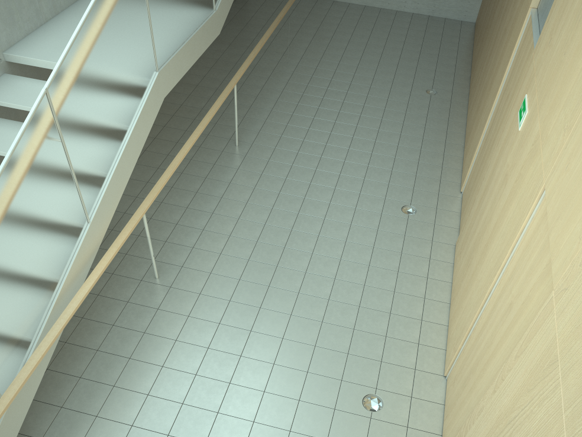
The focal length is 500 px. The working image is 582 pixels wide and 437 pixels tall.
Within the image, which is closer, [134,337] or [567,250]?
[567,250]

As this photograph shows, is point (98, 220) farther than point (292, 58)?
No

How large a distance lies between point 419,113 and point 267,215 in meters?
3.44

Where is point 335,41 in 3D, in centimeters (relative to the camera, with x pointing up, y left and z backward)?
(302, -80, -1033)

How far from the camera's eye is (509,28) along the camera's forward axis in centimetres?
657

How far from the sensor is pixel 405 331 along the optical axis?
16.1 feet

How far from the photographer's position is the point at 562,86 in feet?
11.6

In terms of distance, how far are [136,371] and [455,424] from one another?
2.78 m

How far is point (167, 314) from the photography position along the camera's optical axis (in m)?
4.91

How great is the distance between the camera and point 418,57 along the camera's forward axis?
10.0 metres

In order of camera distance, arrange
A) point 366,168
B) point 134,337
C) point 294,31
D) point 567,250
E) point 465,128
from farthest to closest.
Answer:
point 294,31 → point 465,128 → point 366,168 → point 134,337 → point 567,250

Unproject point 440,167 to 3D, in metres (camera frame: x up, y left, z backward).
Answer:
(0.65, -2.03, -7.29)

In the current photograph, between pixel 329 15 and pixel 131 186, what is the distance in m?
6.43

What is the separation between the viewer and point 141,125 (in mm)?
4835

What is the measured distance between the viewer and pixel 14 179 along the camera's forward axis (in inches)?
130

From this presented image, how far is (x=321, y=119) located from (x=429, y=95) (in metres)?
1.98

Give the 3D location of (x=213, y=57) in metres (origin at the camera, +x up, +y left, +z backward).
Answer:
(2.55, 1.30, -9.52)

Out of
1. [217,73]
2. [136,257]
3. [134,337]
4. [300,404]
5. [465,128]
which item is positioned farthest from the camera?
[217,73]

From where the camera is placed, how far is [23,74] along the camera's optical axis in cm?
563

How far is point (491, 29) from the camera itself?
27.3ft

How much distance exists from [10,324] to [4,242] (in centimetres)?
56

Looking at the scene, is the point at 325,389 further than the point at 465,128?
No

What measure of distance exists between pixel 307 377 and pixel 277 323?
0.70 m
